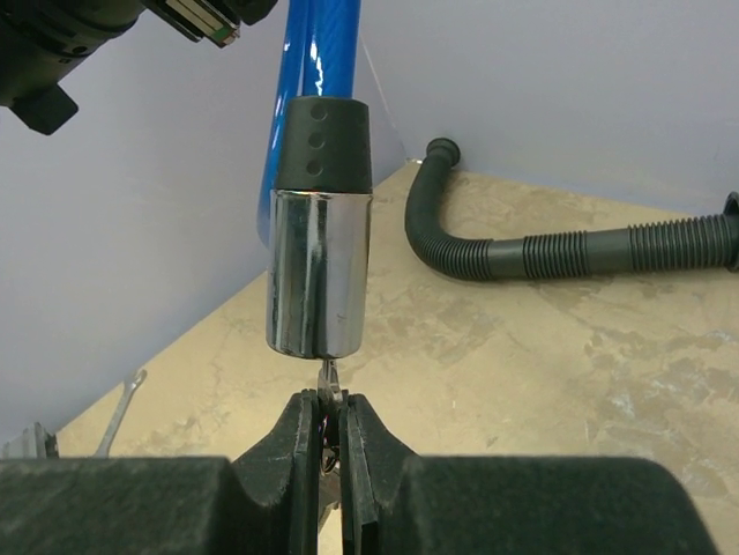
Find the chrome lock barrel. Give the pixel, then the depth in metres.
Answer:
[319,272], 0.115 metres

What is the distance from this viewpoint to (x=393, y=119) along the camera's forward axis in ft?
2.89

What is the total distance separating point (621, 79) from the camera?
0.53 metres

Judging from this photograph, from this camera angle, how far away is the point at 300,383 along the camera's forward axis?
57.0 centimetres

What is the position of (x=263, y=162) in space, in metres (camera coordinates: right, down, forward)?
(-0.164, -0.178, 0.769)

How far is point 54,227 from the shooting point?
2.068 ft

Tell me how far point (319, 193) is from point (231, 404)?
1.731 ft

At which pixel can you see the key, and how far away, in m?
(328, 379), 0.128 m

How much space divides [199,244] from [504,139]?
18.42 inches

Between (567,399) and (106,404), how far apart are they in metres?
0.60

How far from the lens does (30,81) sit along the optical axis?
0.681ft

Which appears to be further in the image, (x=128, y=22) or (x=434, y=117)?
(x=434, y=117)

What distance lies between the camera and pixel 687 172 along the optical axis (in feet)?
1.74

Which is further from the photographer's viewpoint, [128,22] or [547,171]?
[547,171]

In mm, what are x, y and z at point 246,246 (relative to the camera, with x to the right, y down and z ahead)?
(-198, -49, 795)

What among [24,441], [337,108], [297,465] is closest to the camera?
[297,465]

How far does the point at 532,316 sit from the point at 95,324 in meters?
0.59

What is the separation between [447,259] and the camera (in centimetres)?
59.4

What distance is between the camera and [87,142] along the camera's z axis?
2.045 feet
